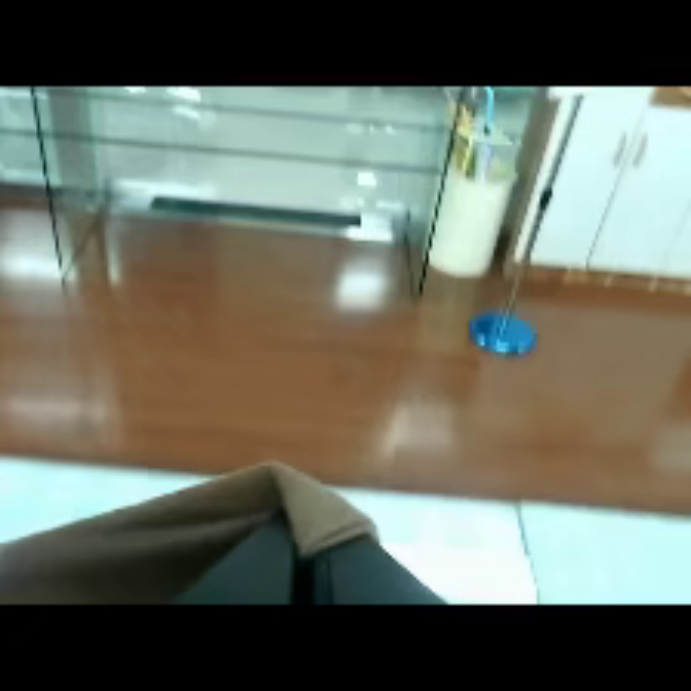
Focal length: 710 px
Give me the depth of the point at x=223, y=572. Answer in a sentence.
The point at x=223, y=572 sits 146 mm from the camera.
